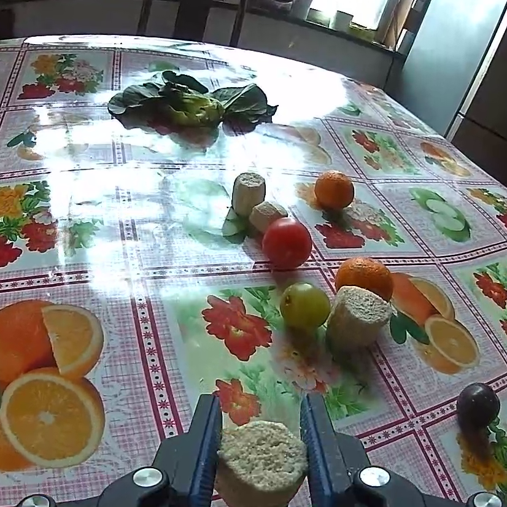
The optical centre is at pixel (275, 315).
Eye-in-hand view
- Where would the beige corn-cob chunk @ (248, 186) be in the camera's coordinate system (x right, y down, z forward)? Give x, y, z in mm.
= -7, -84, 253
